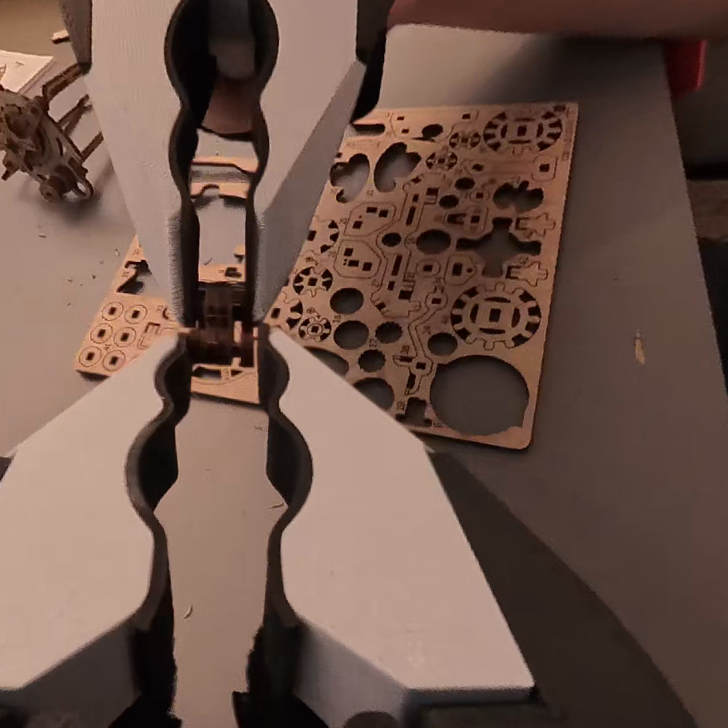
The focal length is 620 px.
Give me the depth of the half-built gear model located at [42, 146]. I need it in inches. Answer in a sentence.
The distance from the camera to the half-built gear model located at [42, 146] is 11.4 in.
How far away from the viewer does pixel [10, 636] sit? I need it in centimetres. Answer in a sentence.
From where the picture was taken, pixel [10, 636] is about 6.1 cm away.
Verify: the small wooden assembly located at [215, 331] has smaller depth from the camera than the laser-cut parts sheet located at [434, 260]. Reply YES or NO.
YES
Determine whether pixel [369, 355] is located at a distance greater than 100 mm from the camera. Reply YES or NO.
YES
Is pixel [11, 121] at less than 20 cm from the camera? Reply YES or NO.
NO
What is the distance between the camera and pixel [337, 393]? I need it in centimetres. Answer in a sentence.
Measured from the camera, pixel [337, 393] is 11.0 cm away.
